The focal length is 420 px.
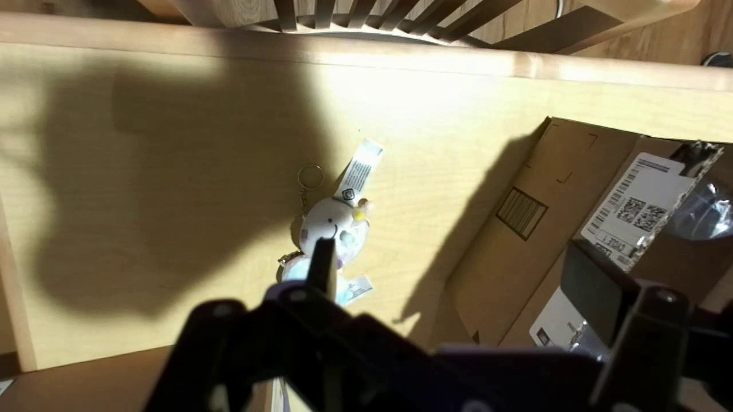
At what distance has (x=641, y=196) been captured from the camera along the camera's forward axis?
0.983 feet

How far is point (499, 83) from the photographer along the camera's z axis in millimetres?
442

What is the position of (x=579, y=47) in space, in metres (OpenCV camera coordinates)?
(0.237, -0.181, 0.476)

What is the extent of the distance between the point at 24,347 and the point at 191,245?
0.710ft

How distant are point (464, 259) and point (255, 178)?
10.17 inches

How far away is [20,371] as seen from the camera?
0.47 meters

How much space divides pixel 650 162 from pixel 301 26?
38.5cm

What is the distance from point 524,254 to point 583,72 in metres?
0.21

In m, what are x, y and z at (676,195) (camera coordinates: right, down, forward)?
(0.196, -0.007, 0.270)

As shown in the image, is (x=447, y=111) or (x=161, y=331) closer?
(x=447, y=111)

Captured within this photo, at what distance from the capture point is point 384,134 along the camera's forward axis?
44.2 centimetres

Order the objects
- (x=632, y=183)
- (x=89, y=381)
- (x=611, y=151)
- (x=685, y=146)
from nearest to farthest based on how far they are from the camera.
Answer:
1. (x=685, y=146)
2. (x=632, y=183)
3. (x=611, y=151)
4. (x=89, y=381)

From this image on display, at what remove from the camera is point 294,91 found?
1.351 ft

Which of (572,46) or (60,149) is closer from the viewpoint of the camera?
(60,149)

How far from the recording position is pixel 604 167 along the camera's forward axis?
35.4 centimetres

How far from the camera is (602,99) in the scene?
46.5cm

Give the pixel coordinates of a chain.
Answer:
(304,199)

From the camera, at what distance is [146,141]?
0.41 m
